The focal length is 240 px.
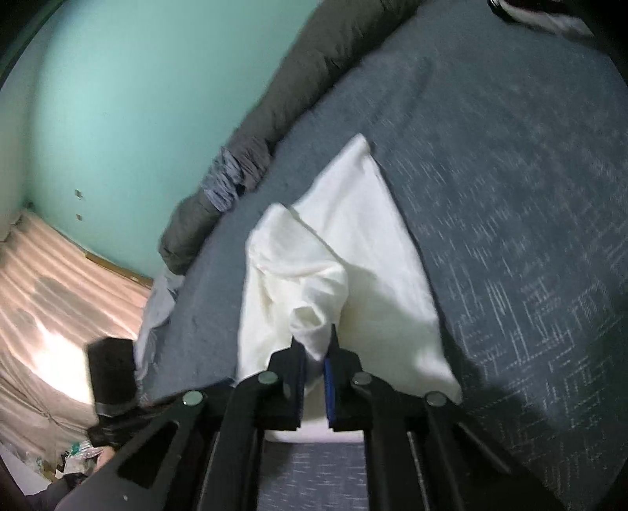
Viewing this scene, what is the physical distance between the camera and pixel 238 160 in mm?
839

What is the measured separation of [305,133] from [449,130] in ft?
1.755

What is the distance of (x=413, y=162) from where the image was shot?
0.745 feet

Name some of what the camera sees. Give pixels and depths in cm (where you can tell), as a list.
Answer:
- rolled dark grey duvet [314, 79]: 67.3 cm
- white cloth [314, 283]
- teal wall [137, 98]

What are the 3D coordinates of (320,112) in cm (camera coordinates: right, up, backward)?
(1.2, 47.5, -63.5)

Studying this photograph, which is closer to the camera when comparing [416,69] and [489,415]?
[489,415]

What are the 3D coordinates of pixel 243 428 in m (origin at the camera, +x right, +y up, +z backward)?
(-0.020, -0.044, -0.055)

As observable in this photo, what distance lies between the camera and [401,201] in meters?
0.221

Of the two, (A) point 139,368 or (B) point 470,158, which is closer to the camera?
(B) point 470,158

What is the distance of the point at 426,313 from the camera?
0.466ft

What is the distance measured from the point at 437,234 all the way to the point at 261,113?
89.8 centimetres

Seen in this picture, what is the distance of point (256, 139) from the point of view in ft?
2.686

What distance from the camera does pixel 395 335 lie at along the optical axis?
0.489 feet

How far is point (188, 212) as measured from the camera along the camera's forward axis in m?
1.108

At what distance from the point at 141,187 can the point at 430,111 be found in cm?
157.4

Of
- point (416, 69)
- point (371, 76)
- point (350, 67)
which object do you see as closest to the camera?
point (416, 69)

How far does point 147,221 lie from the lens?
1355mm

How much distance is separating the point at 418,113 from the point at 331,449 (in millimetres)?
374
